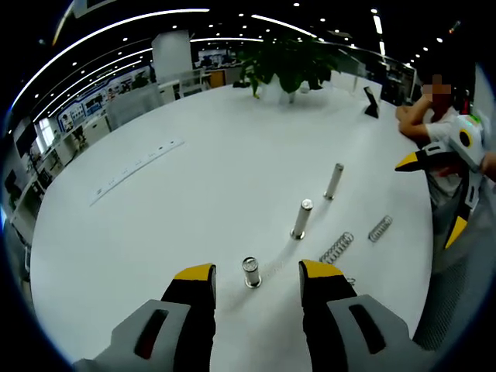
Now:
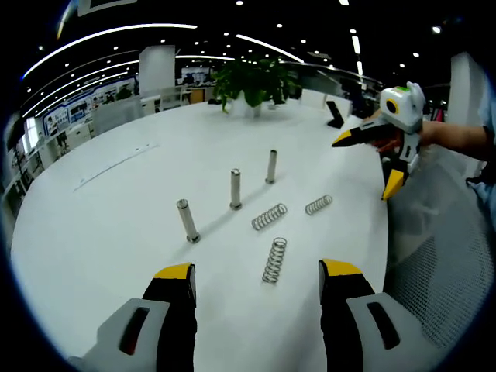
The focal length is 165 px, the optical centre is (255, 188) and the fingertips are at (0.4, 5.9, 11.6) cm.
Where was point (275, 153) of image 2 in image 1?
[340, 169]
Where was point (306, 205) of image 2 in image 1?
[370, 231]
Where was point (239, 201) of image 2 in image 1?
[303, 231]
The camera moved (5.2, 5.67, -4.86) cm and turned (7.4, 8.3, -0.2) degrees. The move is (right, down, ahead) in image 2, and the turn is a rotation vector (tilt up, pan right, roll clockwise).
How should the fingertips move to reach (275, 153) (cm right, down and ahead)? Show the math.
In image 1: (340, 169)
Lens distortion: too large to triangulate
Depth ≈ 25.6 cm
Right of the camera = (x - centre x) × depth / focal length = (275 - 255) × 25.6 / 165 = 3.1 cm
Down from the camera = (y - centre y) × depth / focal length = (153 - 188) × 25.6 / 165 = -5.4 cm
Offset = (right, down, depth) - fingertips = (3.1, -5.4, 25.6) - (0.4, 5.9, 11.6) = (2.7, -11.3, 14.0) cm
Would closing now pinch that exact spot? no
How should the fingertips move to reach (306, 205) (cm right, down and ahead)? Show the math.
In image 1: (370, 231)
Lens distortion: too large to triangulate
Depth ≈ 23.7 cm
Right of the camera ≈ 7.7 cm
Down from the camera ≈ 2.6 cm
Offset = (right, down, depth) - fingertips = (7.7, 2.6, 23.7) - (0.4, 5.9, 11.6) = (7.3, -3.3, 12.1) cm
Would closing now pinch that exact spot? no
